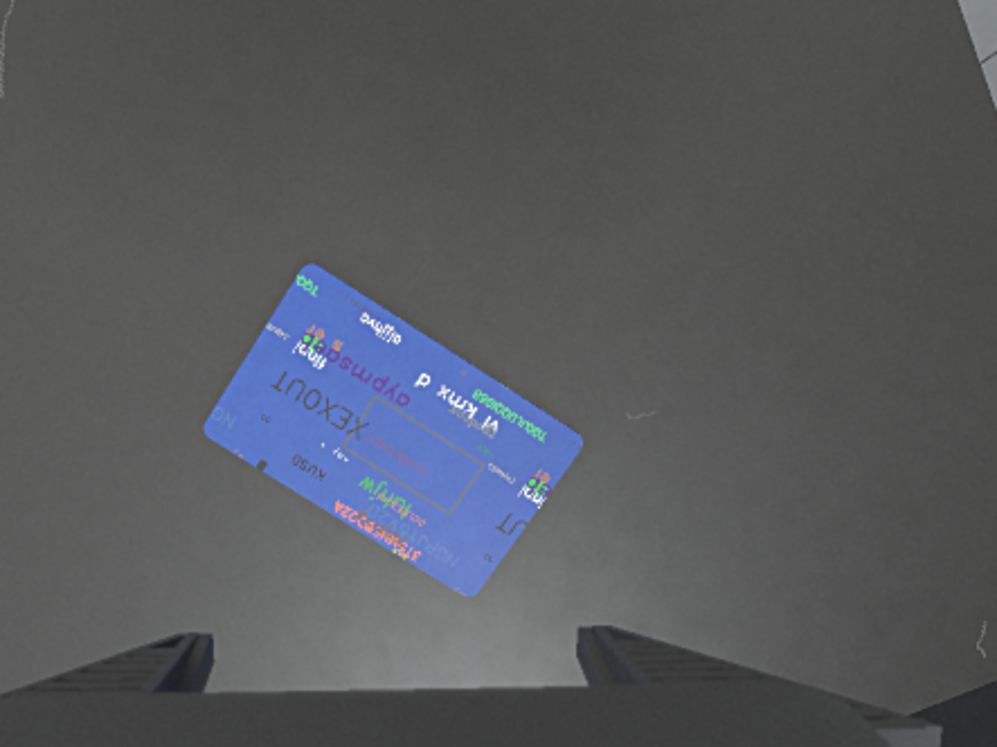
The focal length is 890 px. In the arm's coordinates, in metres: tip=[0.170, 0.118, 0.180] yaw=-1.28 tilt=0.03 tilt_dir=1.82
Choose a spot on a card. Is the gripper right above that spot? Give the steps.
Card: at (390, 433)
Where the gripper would land: (402, 477)
Error right in the image ≈ -0.003 m
Error up in the image ≈ 0.011 m
Image right, in the arm's axes = (cos(yaw), sin(yaw)) = (cos(-1.28), sin(-1.28)) = (0.287, -0.958)
Image up, in the arm's axes = (-sin(yaw), cos(yaw)) = (0.958, 0.287)
Move = error right × image right + error up × image up = -0.003 × (0.287, -0.958) + 0.011 × (0.958, 0.287) = (0.010, 0.006) m
New position = tip + move = (0.170, 0.118) + (0.010, 0.006) = (0.180, 0.124) m
Distance to move = √(0.010² + 0.006²) = 0.012 m
Lined up (within 0.02 m)? 0.012 < 0.02, so yes
